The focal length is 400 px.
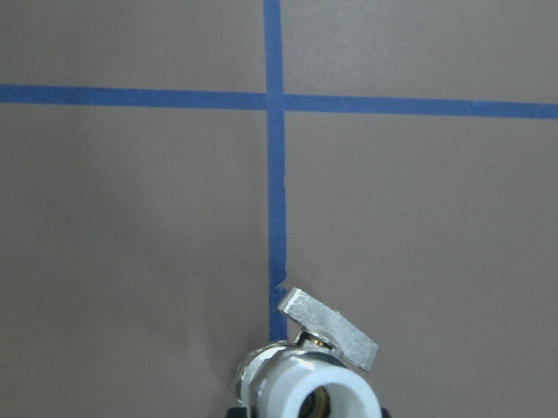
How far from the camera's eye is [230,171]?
0.732ft

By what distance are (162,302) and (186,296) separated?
0.49 inches

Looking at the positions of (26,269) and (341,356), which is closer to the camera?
(341,356)

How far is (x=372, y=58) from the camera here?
241mm

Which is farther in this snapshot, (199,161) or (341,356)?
(199,161)

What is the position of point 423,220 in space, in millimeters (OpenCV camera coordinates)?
(84, 6, 235)

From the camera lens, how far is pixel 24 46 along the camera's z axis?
0.215m

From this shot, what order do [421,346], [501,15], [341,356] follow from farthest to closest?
[501,15]
[421,346]
[341,356]

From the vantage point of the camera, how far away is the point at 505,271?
239 millimetres

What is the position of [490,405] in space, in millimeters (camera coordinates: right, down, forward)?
(121, 112, 230)

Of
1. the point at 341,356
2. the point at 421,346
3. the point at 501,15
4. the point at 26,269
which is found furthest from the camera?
the point at 501,15

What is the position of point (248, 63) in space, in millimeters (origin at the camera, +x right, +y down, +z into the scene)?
(-17, -84, 231)

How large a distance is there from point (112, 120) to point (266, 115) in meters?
0.083

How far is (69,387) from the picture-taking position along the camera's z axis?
20.2cm

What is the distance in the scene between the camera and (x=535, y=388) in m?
0.235

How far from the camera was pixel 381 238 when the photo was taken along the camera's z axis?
0.231 m

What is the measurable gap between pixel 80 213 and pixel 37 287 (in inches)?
1.67

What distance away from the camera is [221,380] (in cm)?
21.2

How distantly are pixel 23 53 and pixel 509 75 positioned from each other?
0.927 ft

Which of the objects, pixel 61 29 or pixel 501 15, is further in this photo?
pixel 501 15

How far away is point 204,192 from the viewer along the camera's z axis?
0.722ft

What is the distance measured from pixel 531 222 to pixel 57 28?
0.294 meters

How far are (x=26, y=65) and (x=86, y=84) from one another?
3.2 cm
